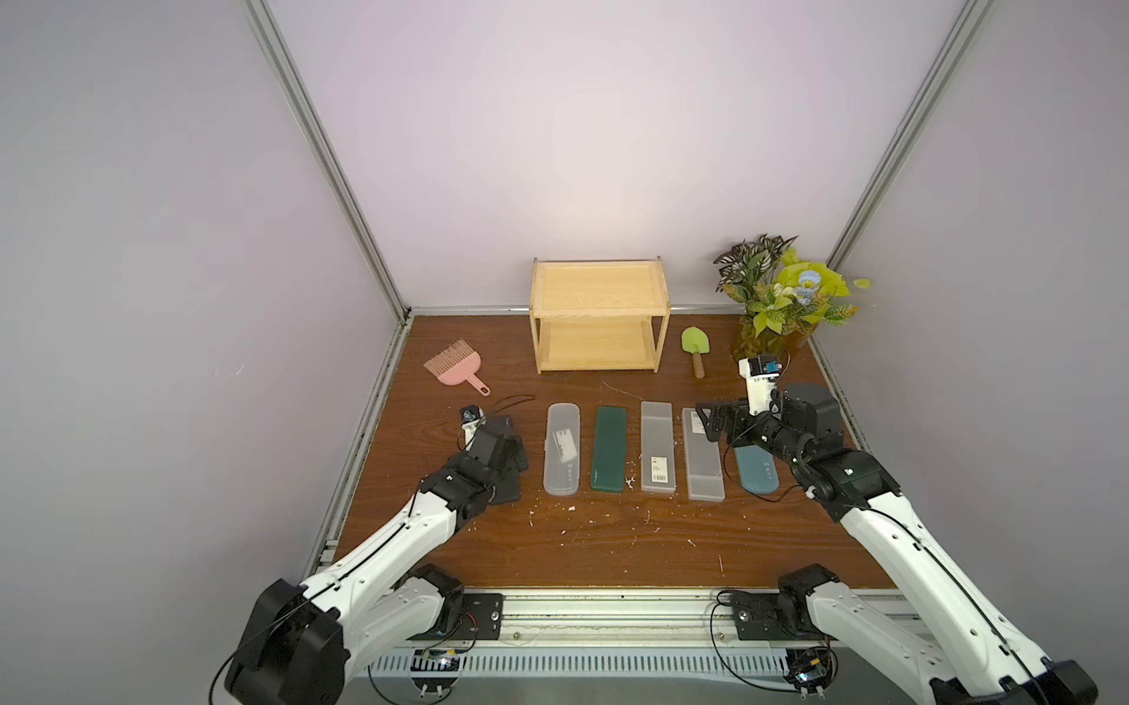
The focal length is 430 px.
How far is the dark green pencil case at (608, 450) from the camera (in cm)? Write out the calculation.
Opposite edges: (607, 493), (610, 406)
Real span ≈ 19.9 cm
Span in pixels = √((610 - 607)² + (493 - 406)²) = 87 px
Distance from the camera = focal length × real span / span in pixels = 430 × 19.9 / 87 = 98.4 cm
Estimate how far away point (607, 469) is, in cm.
90.4
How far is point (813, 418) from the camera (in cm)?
54.1
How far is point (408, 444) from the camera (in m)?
0.983
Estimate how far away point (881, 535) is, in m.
0.468
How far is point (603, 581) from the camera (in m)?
0.786
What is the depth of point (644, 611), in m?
0.763
